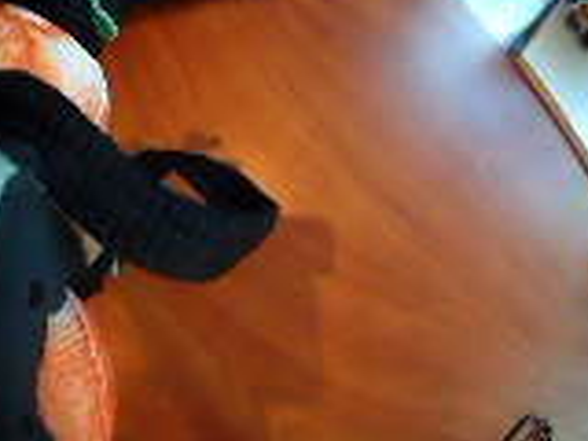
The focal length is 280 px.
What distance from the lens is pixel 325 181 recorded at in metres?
0.22

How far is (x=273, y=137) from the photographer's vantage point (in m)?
0.22

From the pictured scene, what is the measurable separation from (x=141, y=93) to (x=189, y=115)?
0.156ft

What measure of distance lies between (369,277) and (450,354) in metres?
0.12

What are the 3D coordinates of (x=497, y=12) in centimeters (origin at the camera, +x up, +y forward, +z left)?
(30.3, 25.2, -27.9)

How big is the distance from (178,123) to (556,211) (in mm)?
429

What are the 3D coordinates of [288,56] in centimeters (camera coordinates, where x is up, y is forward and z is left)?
(14.1, 22.2, 1.2)

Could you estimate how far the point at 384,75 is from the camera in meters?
0.23

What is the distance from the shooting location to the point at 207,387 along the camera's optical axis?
208 mm

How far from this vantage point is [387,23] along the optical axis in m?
0.23

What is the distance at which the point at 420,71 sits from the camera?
23.5 cm

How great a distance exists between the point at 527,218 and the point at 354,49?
273 mm

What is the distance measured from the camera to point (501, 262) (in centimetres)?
23.8

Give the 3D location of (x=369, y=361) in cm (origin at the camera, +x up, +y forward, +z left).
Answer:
(-12.2, 22.2, -5.5)

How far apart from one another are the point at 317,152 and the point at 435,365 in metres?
0.22

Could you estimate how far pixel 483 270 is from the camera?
0.24 meters

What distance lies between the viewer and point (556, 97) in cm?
23.9

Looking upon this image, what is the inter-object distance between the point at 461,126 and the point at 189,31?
28.2 cm
